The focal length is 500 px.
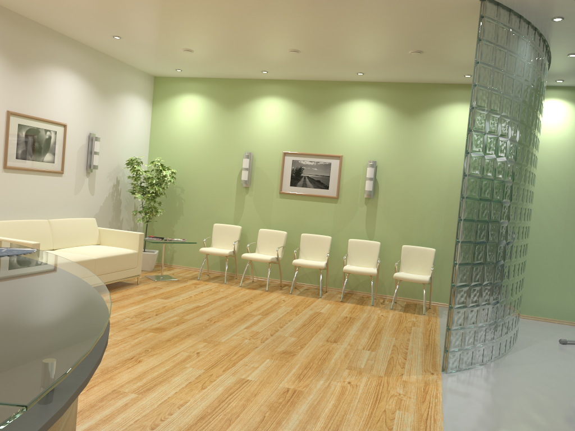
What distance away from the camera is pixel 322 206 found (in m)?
8.04

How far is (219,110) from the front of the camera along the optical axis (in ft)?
27.9

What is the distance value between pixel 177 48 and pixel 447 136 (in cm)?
412

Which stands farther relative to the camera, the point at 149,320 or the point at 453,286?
the point at 149,320

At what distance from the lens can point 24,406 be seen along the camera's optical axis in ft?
2.52

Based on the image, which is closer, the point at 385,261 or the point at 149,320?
the point at 149,320

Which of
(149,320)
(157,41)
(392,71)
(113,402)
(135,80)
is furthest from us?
(135,80)

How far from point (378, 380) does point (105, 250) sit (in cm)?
414

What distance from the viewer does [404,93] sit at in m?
7.64

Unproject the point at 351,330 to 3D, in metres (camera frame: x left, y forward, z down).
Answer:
(-0.73, 5.68, 1.32)

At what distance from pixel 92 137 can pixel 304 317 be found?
4151 mm

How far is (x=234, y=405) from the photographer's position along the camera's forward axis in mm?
3452

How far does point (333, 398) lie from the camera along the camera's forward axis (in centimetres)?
372

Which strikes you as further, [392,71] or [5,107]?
[392,71]

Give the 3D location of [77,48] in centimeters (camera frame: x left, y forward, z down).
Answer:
(294, 698, -234)

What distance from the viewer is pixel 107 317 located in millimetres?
1286

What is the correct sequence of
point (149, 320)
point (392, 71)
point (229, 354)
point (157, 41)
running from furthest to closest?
point (392, 71) → point (157, 41) → point (149, 320) → point (229, 354)

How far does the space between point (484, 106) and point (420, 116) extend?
316cm

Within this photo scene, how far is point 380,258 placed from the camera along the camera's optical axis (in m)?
7.79

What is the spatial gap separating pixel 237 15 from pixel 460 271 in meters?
3.50

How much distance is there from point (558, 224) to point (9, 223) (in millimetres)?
7187

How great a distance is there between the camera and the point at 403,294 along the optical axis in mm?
7697

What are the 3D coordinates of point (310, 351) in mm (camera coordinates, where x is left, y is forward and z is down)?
(-224, 4792, 1310)
